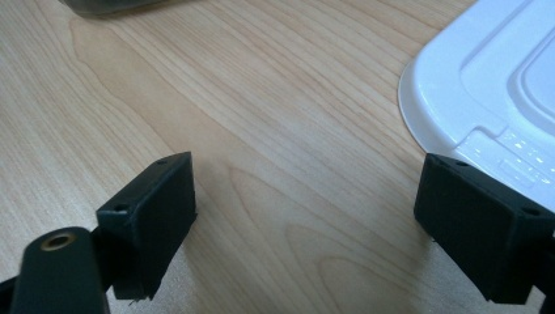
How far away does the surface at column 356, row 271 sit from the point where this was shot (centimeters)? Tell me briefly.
9.2 centimeters from the camera.
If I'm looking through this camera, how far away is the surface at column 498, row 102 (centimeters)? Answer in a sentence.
The depth is 11.5 centimeters.
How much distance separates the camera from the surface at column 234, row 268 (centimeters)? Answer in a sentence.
The camera is 9.2 centimeters from the surface at column 234, row 268.
